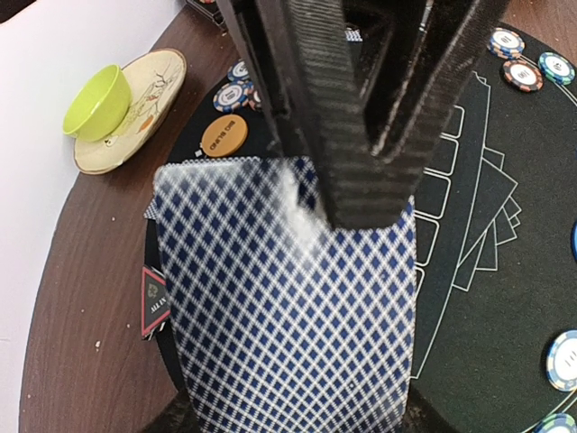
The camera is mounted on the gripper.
[INFO] required jaw opening for the orange disc: 47 millimeters
